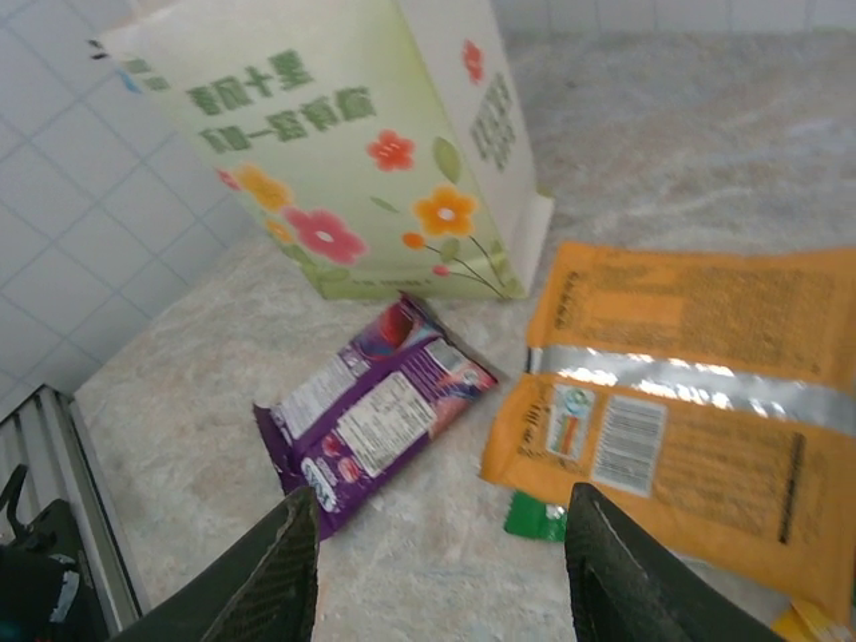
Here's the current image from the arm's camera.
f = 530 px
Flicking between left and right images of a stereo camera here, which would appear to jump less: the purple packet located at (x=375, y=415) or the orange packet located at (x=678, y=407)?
the purple packet
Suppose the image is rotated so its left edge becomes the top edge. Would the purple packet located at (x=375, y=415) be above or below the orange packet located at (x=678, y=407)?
above
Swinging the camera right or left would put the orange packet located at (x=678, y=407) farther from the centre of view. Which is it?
left
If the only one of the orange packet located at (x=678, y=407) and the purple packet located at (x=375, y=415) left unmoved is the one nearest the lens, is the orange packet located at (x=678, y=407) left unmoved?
yes
